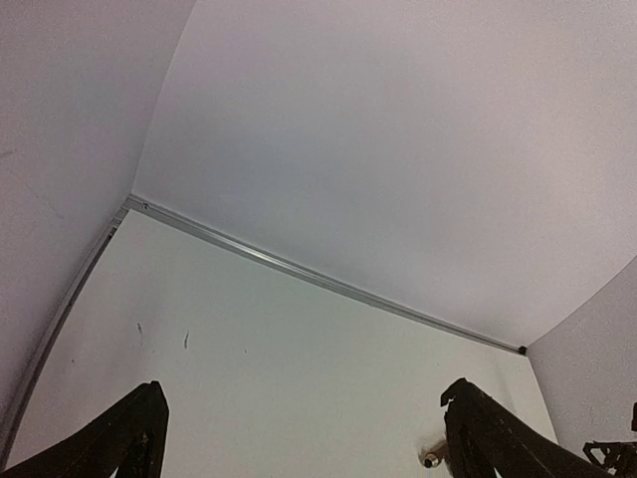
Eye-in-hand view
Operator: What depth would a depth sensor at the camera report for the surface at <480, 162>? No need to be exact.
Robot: Around 20 inches.
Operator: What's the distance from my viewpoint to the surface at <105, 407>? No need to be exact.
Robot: Around 11 inches.
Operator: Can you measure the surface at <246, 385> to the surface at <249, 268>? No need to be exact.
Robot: Around 8 inches.
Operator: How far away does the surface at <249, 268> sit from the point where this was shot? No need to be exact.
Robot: Around 22 inches.
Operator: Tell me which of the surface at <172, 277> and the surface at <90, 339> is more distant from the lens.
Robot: The surface at <172, 277>.
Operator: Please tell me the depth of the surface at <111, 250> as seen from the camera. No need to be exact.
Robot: Around 17 inches.
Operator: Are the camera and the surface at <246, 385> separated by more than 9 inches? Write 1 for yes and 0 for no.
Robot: 1
